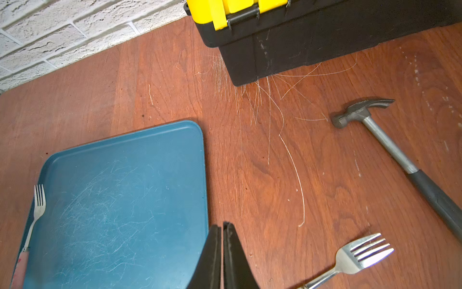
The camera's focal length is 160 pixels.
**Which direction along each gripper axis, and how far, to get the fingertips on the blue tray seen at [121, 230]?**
17.0 centimetres to the left, 15.2 centimetres down and 11.3 centimetres forward.

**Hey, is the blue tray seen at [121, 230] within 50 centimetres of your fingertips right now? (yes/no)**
Yes.

